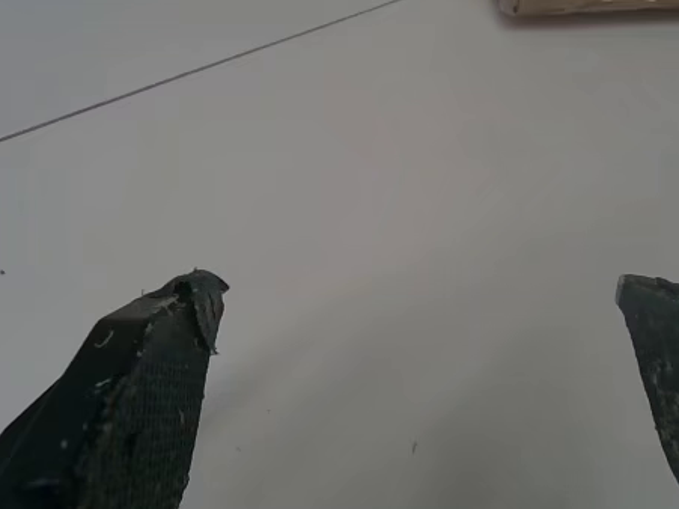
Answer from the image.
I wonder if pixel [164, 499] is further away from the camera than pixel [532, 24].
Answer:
no
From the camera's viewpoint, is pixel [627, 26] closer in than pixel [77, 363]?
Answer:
no
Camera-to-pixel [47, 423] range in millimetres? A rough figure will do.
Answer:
64 millimeters
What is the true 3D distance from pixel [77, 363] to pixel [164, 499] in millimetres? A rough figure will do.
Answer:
22 millimeters
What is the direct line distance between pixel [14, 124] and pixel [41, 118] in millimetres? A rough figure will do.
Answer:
10 millimeters
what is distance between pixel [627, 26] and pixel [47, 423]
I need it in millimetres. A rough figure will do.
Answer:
337 millimeters
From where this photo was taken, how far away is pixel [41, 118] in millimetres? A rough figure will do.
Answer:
249 millimeters
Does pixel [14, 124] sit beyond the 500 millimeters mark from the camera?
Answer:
no
